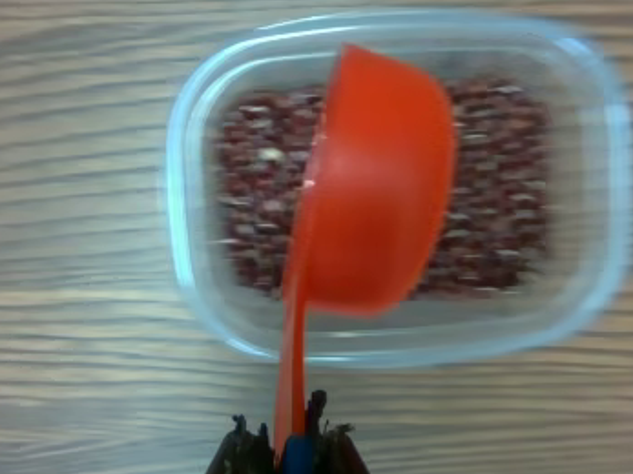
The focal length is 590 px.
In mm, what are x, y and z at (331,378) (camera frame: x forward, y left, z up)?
(281, -7, -67)

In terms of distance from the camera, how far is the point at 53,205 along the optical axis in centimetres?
26.8

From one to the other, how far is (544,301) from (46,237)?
0.708ft

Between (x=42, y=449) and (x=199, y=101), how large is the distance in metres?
0.189

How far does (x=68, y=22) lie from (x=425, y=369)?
0.751 feet

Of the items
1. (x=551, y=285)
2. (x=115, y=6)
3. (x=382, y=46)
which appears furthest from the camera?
(x=115, y=6)

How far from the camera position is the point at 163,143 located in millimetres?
269

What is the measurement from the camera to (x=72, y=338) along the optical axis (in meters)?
0.273

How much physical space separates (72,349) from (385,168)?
0.197 metres

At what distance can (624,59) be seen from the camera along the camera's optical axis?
0.279 metres

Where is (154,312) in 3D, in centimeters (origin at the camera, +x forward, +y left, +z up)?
(27.4, 7.6, -3.5)

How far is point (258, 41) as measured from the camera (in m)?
0.195

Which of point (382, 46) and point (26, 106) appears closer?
point (382, 46)

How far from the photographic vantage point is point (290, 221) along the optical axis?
0.788 feet

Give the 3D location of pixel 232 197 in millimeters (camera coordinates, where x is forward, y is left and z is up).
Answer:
(237, 34, 16)

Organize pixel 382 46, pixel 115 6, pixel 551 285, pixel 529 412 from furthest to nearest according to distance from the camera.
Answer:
pixel 529 412
pixel 115 6
pixel 551 285
pixel 382 46

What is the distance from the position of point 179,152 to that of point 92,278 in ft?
0.344

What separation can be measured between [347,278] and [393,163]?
3.0 centimetres

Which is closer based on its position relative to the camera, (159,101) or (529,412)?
(159,101)

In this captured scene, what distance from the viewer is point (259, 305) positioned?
228mm

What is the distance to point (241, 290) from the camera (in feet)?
0.768

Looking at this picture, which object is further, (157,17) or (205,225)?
(157,17)

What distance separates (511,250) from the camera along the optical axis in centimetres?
24.1
